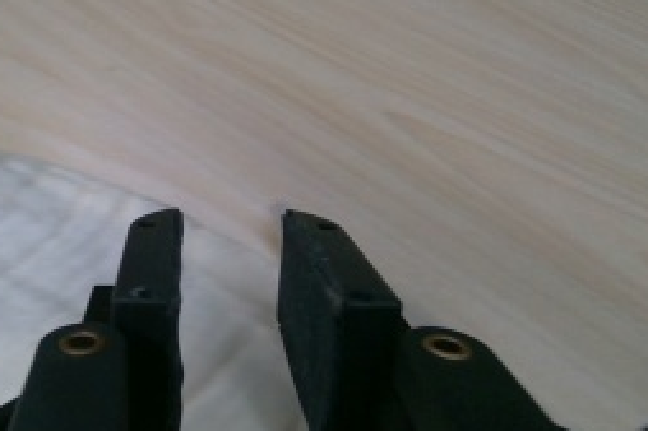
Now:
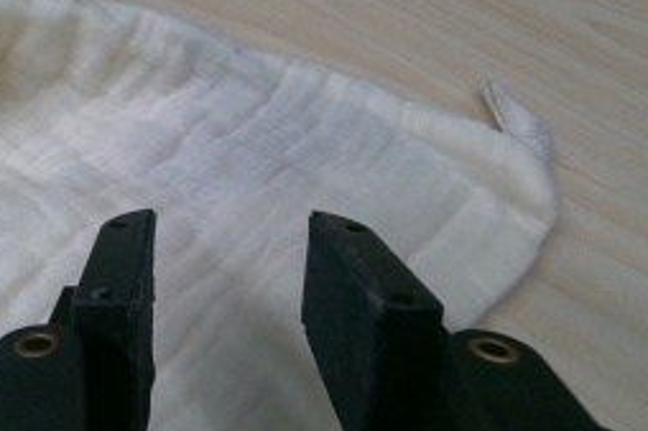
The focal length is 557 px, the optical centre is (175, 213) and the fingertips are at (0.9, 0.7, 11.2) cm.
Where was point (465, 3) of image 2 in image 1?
[269, 97]
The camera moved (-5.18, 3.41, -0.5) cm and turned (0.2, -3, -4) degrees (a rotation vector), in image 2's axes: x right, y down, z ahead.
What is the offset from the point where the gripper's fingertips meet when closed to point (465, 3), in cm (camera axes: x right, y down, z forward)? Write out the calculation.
In image 1: (269, 97)
Lens distortion: small
Without the rotation = (269, 97) rotated by (-0.2, 3, 4) degrees = (307, 106)
Shift in x = 307 - 465 = -158 px
Pixels from centre = 307 - 175 = 132 px
Depth = (focal length * move right - pixels from centre * move ahead) / shift = (557 * (-5.18) - 132 * (-0.5)) / (-158) = (-2885.26 - (-66)) / (-158) = -2819.26 / (-158) = 17.8 cm
Right of the camera ≈ 9.4 cm
Down from the camera ≈ -6.8 cm
From the fingertips = (right, down, depth) - fingertips = (9.4, -6.8, 17.8) - (0.9, 0.7, 11.2) = (8.5, -7.5, 6.6) cm
Between the fingers? no
